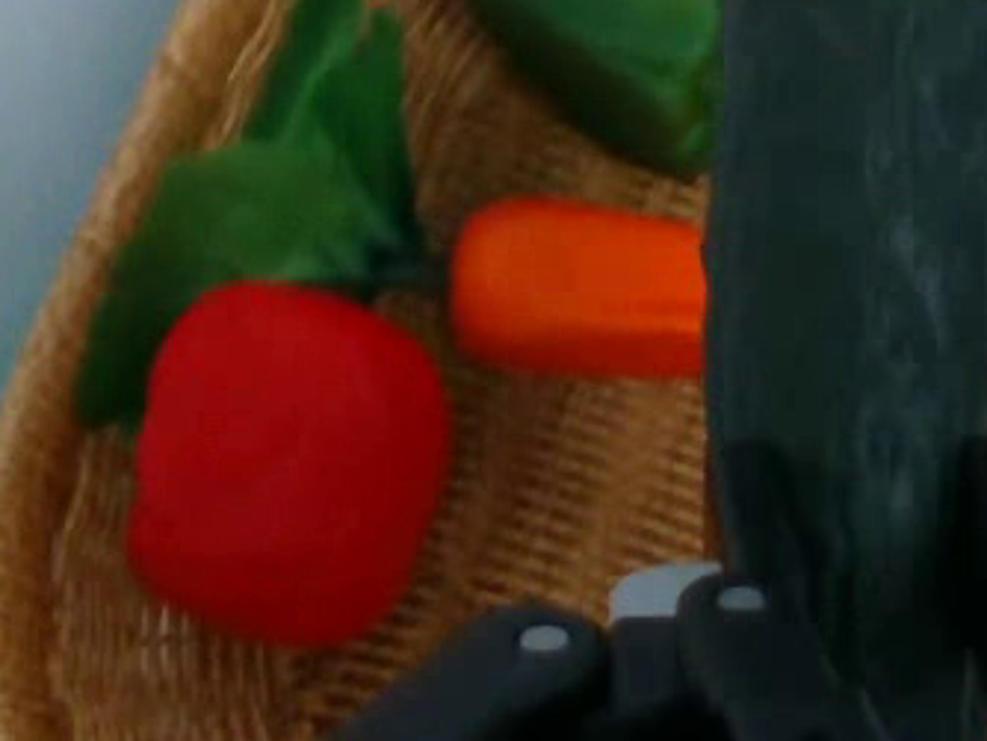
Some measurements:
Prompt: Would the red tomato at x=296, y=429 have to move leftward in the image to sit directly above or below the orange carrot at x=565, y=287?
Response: no

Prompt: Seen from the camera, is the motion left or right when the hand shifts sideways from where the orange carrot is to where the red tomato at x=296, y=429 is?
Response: left

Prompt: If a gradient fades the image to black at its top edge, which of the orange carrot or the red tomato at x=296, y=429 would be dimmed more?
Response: the orange carrot

